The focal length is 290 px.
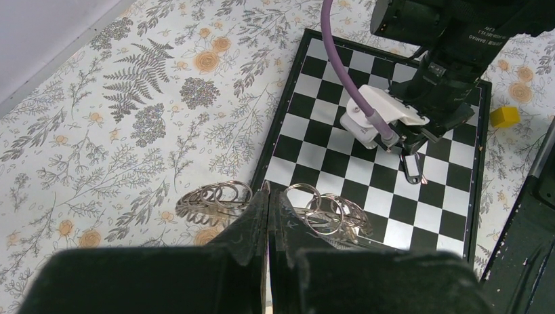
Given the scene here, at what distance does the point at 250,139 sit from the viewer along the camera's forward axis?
444 mm

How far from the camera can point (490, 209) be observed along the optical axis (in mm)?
427

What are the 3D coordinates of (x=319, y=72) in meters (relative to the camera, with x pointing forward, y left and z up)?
(0.461, -0.066, 0.132)

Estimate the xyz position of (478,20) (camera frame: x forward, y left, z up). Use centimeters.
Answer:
(23.6, -16.3, 11.1)

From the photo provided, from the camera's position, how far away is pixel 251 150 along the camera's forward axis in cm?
43.8

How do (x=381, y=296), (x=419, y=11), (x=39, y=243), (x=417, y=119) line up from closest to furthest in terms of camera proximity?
(x=381, y=296), (x=419, y=11), (x=417, y=119), (x=39, y=243)

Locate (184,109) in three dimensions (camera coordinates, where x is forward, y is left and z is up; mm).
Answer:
(454, 145, 74)

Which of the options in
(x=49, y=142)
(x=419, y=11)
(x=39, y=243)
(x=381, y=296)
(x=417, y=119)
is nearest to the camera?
(x=381, y=296)

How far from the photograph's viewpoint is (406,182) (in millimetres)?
412

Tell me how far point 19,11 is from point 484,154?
0.70 meters

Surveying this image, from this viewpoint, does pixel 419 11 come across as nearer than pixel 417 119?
Yes

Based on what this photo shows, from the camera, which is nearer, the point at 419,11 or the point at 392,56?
the point at 419,11

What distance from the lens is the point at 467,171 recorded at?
42.2 centimetres

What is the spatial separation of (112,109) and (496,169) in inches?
23.72

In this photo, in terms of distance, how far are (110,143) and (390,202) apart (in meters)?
0.42

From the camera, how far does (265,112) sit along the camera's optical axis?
1.505ft

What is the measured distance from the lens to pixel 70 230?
393 mm

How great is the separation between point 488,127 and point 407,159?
171 millimetres

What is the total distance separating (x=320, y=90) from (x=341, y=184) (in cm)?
15.0

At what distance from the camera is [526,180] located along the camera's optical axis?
1.458ft

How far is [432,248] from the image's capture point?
386mm

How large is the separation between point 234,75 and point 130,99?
0.548 ft

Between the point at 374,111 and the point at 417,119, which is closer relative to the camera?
the point at 374,111
